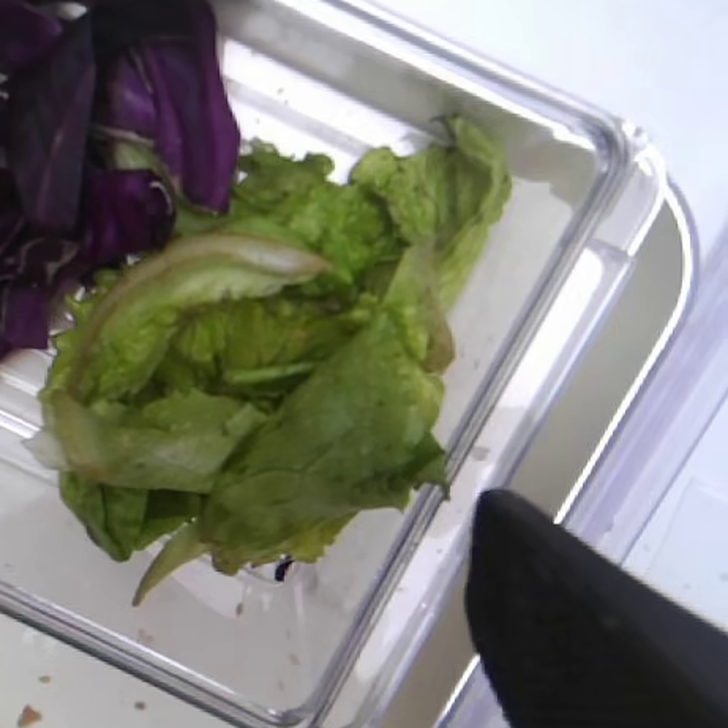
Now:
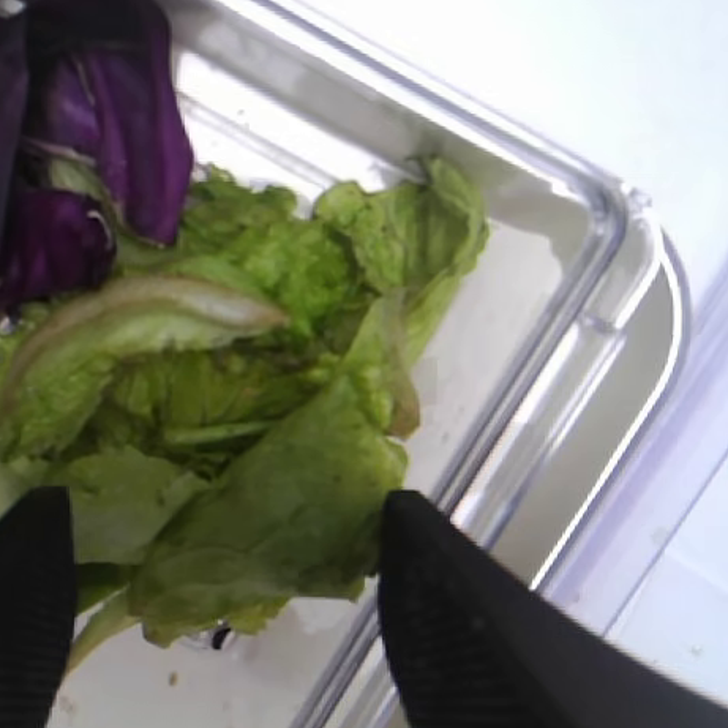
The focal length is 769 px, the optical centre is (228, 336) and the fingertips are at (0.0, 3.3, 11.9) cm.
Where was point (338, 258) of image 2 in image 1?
[375, 217]
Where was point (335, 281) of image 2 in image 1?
[373, 239]
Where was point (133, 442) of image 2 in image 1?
[197, 388]
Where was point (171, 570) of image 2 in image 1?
[236, 496]
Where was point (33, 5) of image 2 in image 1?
[97, 6]
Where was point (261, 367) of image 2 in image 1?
[308, 309]
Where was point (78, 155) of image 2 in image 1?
[139, 138]
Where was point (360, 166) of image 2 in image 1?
[393, 135]
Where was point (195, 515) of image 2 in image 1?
[255, 444]
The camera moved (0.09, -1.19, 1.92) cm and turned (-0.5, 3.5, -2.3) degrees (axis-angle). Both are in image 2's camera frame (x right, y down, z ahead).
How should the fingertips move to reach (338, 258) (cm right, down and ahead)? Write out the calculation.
In image 1: (375, 217)
Lens distortion: small
With the camera's turn undone = (375, 217) rotated by (0.5, -3.5, 2.3) degrees = (332, 216)
Shift in y = 216 - 258 = -42 px
Pixels from centre = 216 - 336 = -120 px
Depth = (focal length · move down - pixels from centre · move ahead) / shift = (769 · (-1.19) - (-120) · 1.92) / (-42) = (-915.11 - (-230.4)) / (-42) = -684.71 / (-42) = 16.3 cm
Right of the camera = (x - centre x) · depth / focal length = (338 - 228) · 16.3 / 769 = 2.3 cm
Down from the camera = (y - centre y) · depth / focal length = (258 - 336) · 16.3 / 769 = -1.7 cm
Offset = (right, down, depth) - fingertips = (2.3, -1.7, 16.3) - (0.0, 3.3, 11.9) = (2.3, -5.0, 4.4) cm
Would closing now pinch that exact spot? no
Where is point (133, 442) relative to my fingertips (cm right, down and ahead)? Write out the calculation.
In image 1: (197, 388)
Lens distortion: small
With the camera's turn undone = (197, 388) rotated by (0.5, -3.5, 2.3) degrees = (148, 379)
Shift in y = 379 - 442 = -63 px
Pixels from centre = 379 - 336 = 43 px
Depth = (focal length · move down - pixels from centre · move ahead) / shift = (769 · (-1.19) - 43 · 1.92) / (-63) = (-915.11 - 82.56) / (-63) = -997.67 / (-63) = 15.8 cm
Right of the camera = (x - centre x) · depth / focal length = (133 - 228) · 15.8 / 769 = -2.0 cm
Down from the camera = (y - centre y) · depth / focal length = (442 - 336) · 15.8 / 769 = 2.2 cm
Offset = (right, down, depth) - fingertips = (-2.0, 2.2, 15.8) - (0.0, 3.3, 11.9) = (-2.0, -1.1, 3.9) cm
Would closing now pinch that exact spot? no
